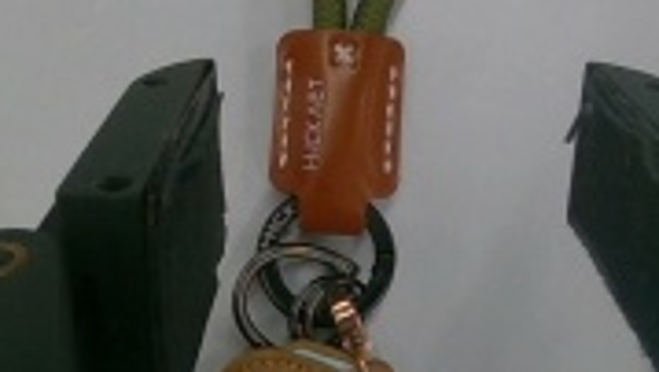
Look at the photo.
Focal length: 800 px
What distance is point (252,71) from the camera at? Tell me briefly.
Approximately 16.7 cm.
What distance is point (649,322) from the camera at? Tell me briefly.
Approximately 9.1 cm.
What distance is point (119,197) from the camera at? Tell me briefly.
Approximately 7.7 cm.
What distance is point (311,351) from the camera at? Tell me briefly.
Approximately 15.7 cm.
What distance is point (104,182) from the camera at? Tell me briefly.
Approximately 8.0 cm.
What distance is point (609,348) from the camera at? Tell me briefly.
Approximately 17.8 cm.
